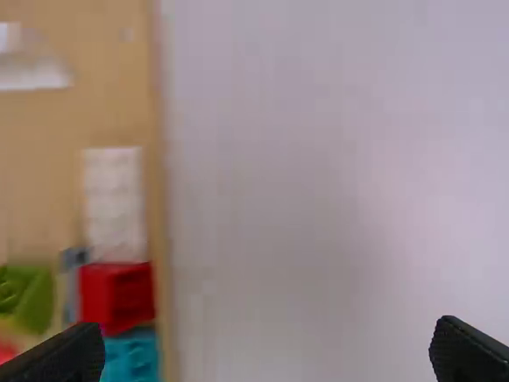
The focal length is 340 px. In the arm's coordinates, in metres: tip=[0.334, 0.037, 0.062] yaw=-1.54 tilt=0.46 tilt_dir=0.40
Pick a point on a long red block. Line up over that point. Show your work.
Long red block: pixel (116, 291)
Spot straight below the gripper: (298, 271)
Error right in the picture ≈ -0.088 m
Error up in the picture ≈ -0.007 m
Picture right, in the arm's axes = (cos(yaw), sin(yaw)) = (cos(-1.54), sin(-1.54)) = (0.031, -1.000)
Picture up, in the arm's axes = (-sin(yaw), cos(yaw)) = (1.000, 0.031)
Move = error right × picture right + error up × picture up = -0.088 × (0.031, -1.000) + (-0.007) × (1.000, 0.031) = (-0.010, 0.088) m
Goal = tip + move = (0.334, 0.037) + (-0.010, 0.088) = (0.324, 0.125) m
Length of the move = √((-0.010)² + 0.088²) = 0.089 m
Lined up before the move (within 0.02 m)? 0.089 ≥ 0.02, so no
